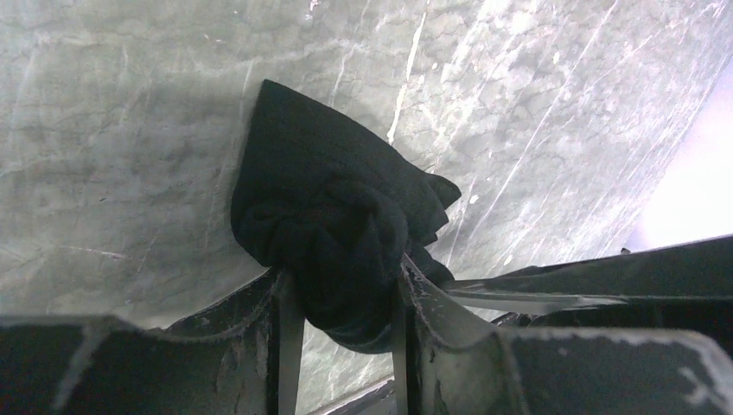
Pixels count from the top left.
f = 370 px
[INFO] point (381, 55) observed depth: 139 millimetres
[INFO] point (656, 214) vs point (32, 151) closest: point (32, 151)
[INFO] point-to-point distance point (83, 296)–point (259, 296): 61 millimetres
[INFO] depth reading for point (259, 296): 92 millimetres
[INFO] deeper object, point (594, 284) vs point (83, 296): point (594, 284)
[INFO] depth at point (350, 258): 127 millimetres
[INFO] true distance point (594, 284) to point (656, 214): 628 millimetres
